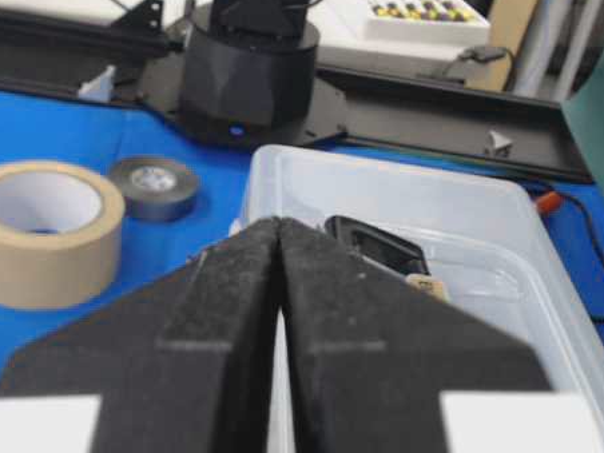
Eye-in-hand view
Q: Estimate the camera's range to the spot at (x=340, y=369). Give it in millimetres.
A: Its depth is about 86 mm.
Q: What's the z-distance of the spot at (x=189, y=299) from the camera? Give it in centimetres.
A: Its depth is about 10.7 cm.
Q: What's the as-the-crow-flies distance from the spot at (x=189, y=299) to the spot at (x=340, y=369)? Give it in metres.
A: approx 0.028 m
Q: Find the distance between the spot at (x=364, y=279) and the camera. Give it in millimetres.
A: The depth is 116 mm.
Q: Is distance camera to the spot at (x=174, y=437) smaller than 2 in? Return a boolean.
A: false
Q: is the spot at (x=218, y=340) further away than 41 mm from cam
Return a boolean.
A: true
